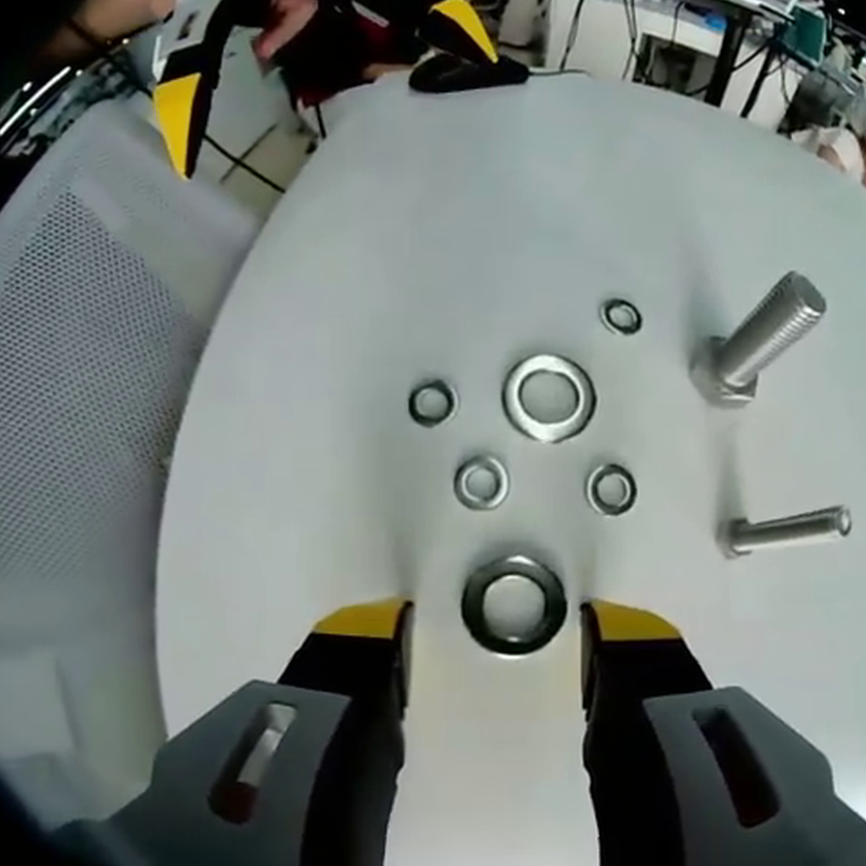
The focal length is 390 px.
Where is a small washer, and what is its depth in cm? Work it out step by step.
Pixel: (483, 465)
Edges: (454, 482), (509, 482)
Span in the image = 509 - 454 = 55 px
Real span ≈ 1.9 cm
Distance from the camera = focal length · real span / span in the image = 390 · 1.9 / 55 = 13.5 cm
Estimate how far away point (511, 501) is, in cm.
13.5
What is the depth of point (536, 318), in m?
0.158
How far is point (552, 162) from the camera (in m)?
0.197
